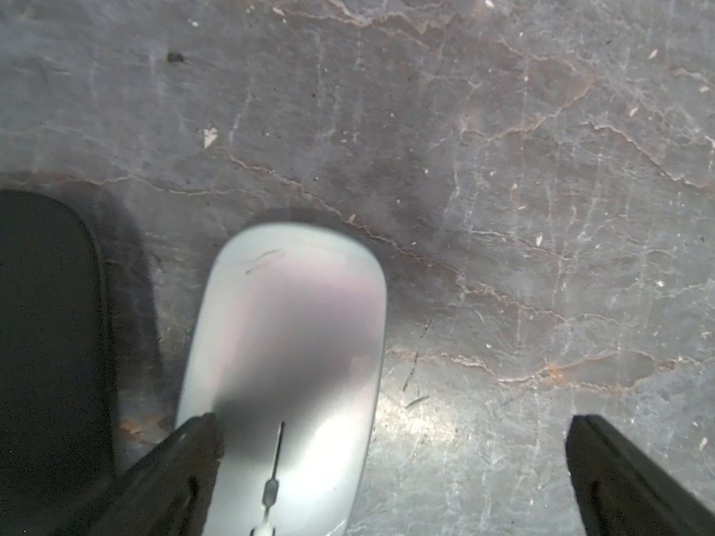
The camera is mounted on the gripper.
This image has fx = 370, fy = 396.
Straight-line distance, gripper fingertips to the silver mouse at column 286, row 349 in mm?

37mm

